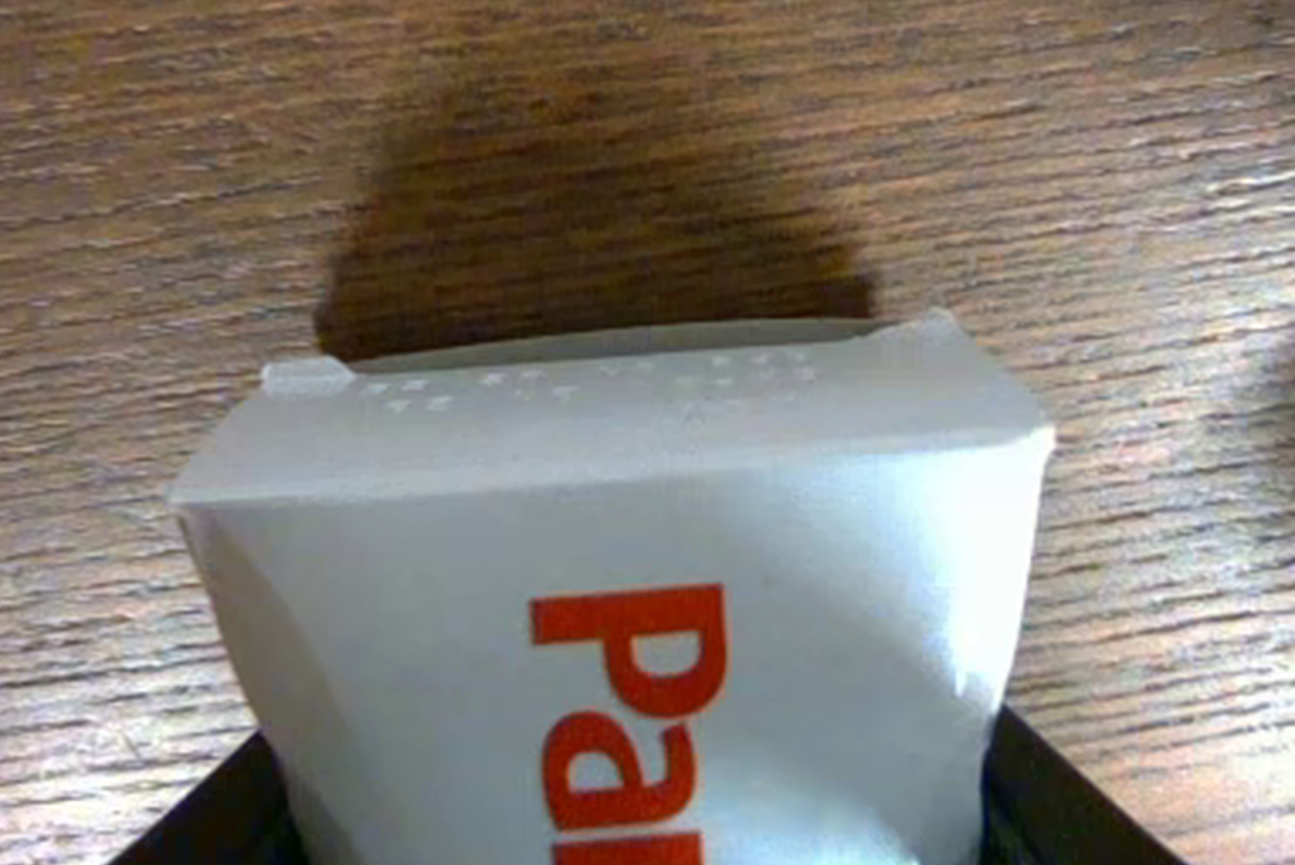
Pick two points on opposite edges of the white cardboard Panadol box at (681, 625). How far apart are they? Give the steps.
Actual size ≈ 4.9 cm
Endpoints: (229, 648), (1018, 608)
Size in pixels = √((1018 - 229)² + (648 - 608)²) = 790 px
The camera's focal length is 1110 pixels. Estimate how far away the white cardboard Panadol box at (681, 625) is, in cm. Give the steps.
Depth = focal length × actual size / size in pixels = 1110 × 4.9 / 790 = 6.9 cm
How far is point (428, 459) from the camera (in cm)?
6.5
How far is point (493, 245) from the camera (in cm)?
8.4
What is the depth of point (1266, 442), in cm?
9.2
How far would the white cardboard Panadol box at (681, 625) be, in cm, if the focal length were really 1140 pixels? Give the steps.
Depth = focal length × actual size / size in pixels = 1140 × 4.9 / 790 = 7.1 cm
